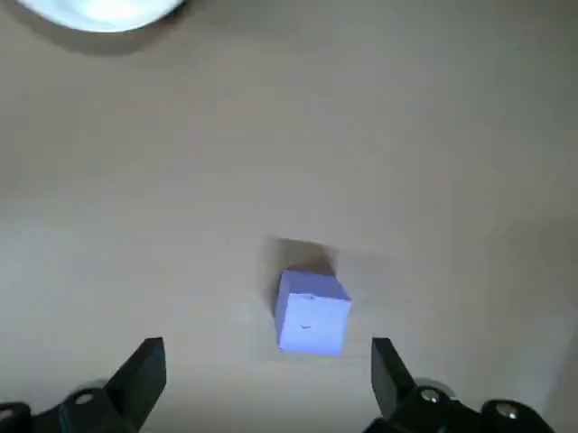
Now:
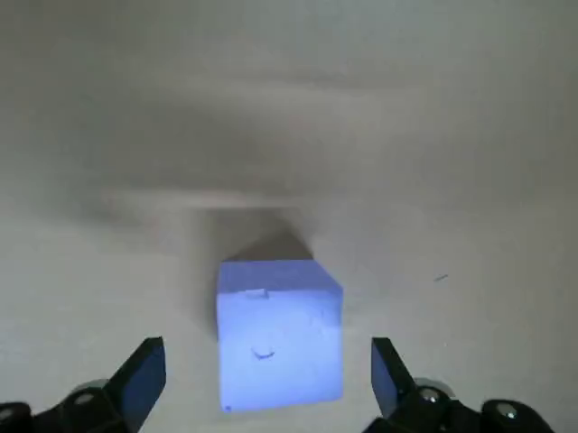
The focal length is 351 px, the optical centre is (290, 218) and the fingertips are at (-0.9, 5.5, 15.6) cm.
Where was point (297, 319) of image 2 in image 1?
[327, 313]
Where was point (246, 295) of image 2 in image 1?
[302, 296]
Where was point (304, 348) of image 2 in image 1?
[328, 327]
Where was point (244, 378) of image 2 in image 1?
[296, 336]
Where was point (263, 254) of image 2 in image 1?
[307, 268]
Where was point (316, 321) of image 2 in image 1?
[336, 316]
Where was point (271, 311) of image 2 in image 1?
[315, 306]
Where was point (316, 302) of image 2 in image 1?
[336, 305]
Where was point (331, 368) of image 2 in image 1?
[341, 339]
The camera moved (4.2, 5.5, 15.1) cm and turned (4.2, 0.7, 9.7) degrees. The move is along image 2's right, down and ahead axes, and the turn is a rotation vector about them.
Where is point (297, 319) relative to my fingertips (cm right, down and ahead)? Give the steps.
In image 1: (327, 313)
Lens distortion: small
Corrected for the turn = (327, 313) rotated by (-4.2, -0.7, -9.7) degrees = (341, 333)
Shift in x = 341 − 297 = 44 px
Pixels from centre = 341 − 290 = 51 px
Depth = (focal length × move right − pixels from centre × move ahead) ÷ shift = (351 × 4.2 − 51 × 15.1) ÷ 44 = (1474.2 − 770.1) ÷ 44 = 704.1 ÷ 44 = 16.0 cm
Right of the camera = (x − centre x) × depth ÷ focal length = (297 − 290) × 16.0 ÷ 351 = 0.3 cm
Down from the camera = (y − centre y) × depth ÷ focal length = (319 − 218) × 16.0 ÷ 351 = 4.6 cm
Offset = (right, down, depth) − fingertips = (0.3, 4.6, 16.0) − (-0.9, 5.5, 15.6) = (1.2, -0.9, 0.4) cm
Between the fingers? yes
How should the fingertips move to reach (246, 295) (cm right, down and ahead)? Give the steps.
In image 1: (302, 296)
Lens distortion: small
Corrected for the turn = (302, 296) rotated by (-4.2, -0.7, -9.7) degrees = (313, 320)
Shift in x = 313 − 246 = 67 px
Pixels from centre = 313 − 290 = 23 px
Depth = (focal length × move right − pixels from centre × move ahead) ÷ shift = (351 × 4.2 − 23 × 15.1) ÷ 67 = (1474.2 − 347.3) ÷ 67 = 1126.9 ÷ 67 = 16.8 cm
Right of the camera = (x − centre x) × depth ÷ focal length = (246 − 290) × 16.8 ÷ 351 = -2.1 cm
Down from the camera = (y − centre y) × depth ÷ focal length = (295 − 218) × 16.8 ÷ 351 = 3.7 cm
Offset = (right, down, depth) − fingertips = (-2.1, 3.7, 16.8) − (-0.9, 5.5, 15.6) = (-1.2, -1.8, 1.2) cm
Between the fingers? maybe
